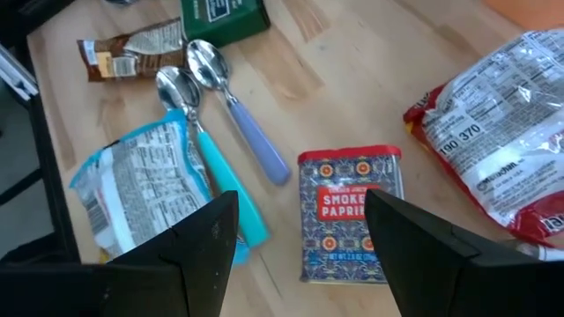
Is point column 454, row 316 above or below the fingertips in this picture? below
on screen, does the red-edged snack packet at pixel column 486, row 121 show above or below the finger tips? above
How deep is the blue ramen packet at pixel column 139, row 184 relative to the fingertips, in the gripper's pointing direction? 8.8 cm
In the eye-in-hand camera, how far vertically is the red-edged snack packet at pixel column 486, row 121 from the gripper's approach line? up by 1.4 cm
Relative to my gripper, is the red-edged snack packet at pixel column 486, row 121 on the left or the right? right
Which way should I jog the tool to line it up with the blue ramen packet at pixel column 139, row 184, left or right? left
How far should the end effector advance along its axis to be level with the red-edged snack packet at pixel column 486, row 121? 7.7 cm
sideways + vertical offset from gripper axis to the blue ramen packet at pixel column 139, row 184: left by 11.1 cm; down by 3.5 cm
